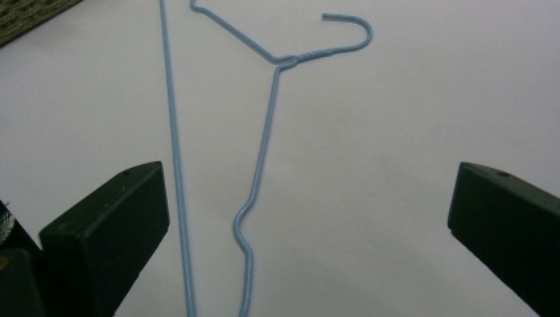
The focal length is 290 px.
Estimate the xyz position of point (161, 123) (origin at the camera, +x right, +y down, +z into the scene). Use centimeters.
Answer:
(-10.0, -3.1, 24.4)

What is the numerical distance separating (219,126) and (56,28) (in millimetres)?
270

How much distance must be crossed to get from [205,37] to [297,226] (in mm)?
223

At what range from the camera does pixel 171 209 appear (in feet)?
0.66

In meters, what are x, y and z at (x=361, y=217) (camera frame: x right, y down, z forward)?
(0.052, 0.037, 0.182)

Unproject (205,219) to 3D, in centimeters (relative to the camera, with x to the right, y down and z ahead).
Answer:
(-5.0, 4.1, 19.4)

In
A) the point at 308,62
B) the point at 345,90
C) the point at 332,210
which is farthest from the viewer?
the point at 308,62

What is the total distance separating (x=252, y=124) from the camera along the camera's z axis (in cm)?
23.2

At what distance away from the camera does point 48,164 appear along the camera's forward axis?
0.771 feet

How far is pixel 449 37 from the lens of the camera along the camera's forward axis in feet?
0.84

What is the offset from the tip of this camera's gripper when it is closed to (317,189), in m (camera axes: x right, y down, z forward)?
(0.017, 0.012, 0.083)

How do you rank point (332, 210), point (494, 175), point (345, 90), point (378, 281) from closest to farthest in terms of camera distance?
point (494, 175), point (378, 281), point (332, 210), point (345, 90)

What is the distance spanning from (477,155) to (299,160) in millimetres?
122

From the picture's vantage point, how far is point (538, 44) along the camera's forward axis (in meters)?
0.24

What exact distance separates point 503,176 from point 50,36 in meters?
0.44

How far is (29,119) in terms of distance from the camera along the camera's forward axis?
264mm

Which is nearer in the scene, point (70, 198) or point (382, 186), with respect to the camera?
point (382, 186)

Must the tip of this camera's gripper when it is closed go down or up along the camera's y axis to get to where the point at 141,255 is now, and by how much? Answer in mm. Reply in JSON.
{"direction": "down", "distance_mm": 17}

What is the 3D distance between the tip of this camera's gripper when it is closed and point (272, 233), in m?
0.08

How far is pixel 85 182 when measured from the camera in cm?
22.2

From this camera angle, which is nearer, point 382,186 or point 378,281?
point 378,281

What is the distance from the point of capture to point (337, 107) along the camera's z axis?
230 millimetres

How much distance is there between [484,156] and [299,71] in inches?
6.15

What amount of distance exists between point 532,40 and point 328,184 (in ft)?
0.74

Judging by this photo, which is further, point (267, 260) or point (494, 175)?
point (267, 260)

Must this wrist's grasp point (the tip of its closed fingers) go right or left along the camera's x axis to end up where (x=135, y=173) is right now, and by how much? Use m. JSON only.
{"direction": "left", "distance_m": 0.050}

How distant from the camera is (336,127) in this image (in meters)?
0.22
